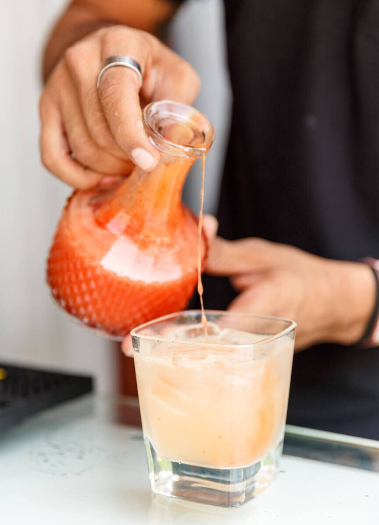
Input: For the log: distance between the glass tumbler @ (213, 403) and the silver ring @ (120, 62)? Answer in a sentence.
Output: Measured in 3D, the distance from the glass tumbler @ (213, 403) to the silver ring @ (120, 62) is 19.5 cm.
Input: In three-dimensional space, how far apart are point (175, 189) and the red glass carafe @ (133, 233)? Answer in a sentence.
Output: The Euclidean distance from point (175, 189) to the red glass carafe @ (133, 233) measures 3.2 cm.
Input: what depth is the red glass carafe @ (133, 233) at
Answer in a sentence.
Output: The range from the camera to the red glass carafe @ (133, 233) is 46.2 cm.
Input: Report the depth value at the silver ring @ (120, 62). Answer in a sentence.
Output: The silver ring @ (120, 62) sits 47.4 cm from the camera.
Input: Checking: how far is point (168, 88) from point (268, 399)? Answer in a sentence.
Output: From point (168, 88) to point (268, 399) it is 20.5 cm.
Input: Guess how far point (268, 399) is from the lens. Answer in a sentence.
Output: Seen from the camera, point (268, 399) lies at a depth of 41.8 cm.
Input: Looking at this photo, what's the depth of point (250, 144)? Answer in a sentence.
Output: In camera coordinates, point (250, 144) has a depth of 69.8 cm.
